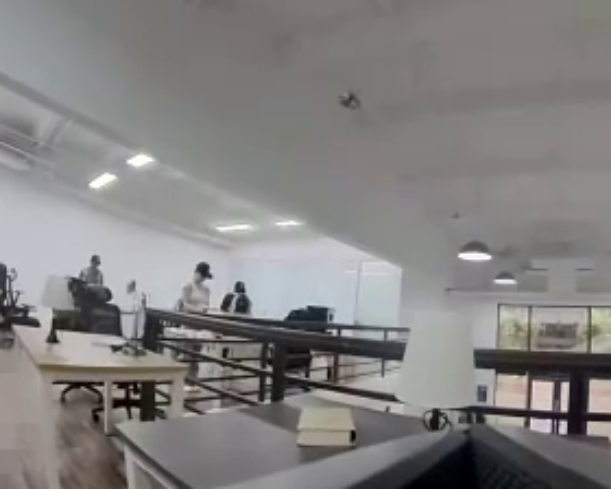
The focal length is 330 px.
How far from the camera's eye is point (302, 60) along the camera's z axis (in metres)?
3.412

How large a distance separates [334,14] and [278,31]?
624mm

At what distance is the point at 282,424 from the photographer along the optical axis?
100.9 cm

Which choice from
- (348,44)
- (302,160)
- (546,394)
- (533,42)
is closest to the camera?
(533,42)

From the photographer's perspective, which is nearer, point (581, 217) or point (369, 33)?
point (369, 33)

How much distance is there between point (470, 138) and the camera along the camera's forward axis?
3.832m

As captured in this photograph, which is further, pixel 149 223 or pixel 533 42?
pixel 149 223

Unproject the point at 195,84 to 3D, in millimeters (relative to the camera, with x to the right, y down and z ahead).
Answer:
(-1041, -1387, 2994)

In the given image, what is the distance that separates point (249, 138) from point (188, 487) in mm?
3264

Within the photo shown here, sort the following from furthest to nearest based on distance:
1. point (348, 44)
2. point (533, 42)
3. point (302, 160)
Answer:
point (302, 160) → point (348, 44) → point (533, 42)

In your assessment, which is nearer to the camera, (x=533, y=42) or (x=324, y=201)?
(x=533, y=42)

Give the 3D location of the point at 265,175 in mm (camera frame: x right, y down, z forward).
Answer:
(-436, -714, 3650)

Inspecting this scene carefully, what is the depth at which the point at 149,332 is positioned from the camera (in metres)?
2.700

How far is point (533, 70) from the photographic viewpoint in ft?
8.132

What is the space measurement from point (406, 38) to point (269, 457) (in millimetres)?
3260

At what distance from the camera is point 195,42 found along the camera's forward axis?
290.6 cm

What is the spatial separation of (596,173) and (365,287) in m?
4.330

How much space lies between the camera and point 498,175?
14.139 ft

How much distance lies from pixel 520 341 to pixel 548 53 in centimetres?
597.5

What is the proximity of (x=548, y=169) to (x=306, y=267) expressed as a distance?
4634mm

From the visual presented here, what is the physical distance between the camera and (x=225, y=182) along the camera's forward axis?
132.09 inches

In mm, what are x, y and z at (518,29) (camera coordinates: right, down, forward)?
(1606, -1933, 2153)

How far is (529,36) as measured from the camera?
2156 mm
